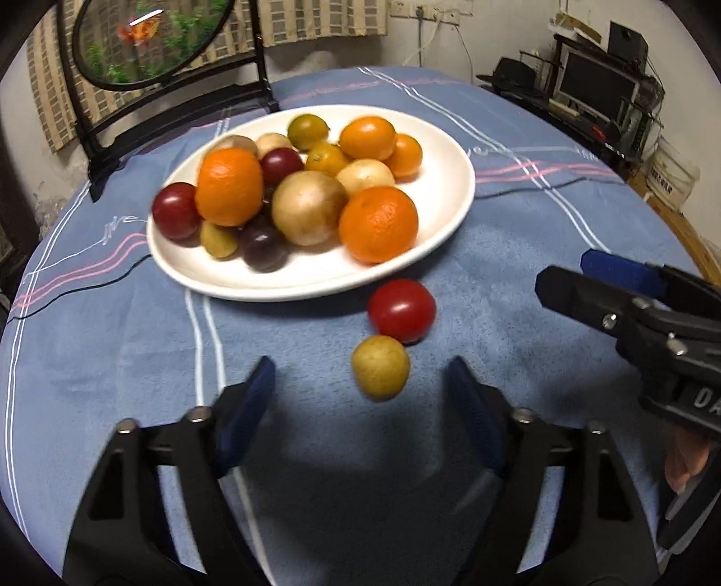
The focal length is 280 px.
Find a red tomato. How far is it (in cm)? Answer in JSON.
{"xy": [400, 310], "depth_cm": 12.3}
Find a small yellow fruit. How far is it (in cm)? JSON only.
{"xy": [381, 368], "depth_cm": 10.8}
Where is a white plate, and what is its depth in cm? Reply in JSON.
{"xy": [444, 149], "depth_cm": 20.7}
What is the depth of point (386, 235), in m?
0.135
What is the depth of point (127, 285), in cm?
16.3
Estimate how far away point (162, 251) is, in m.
0.143
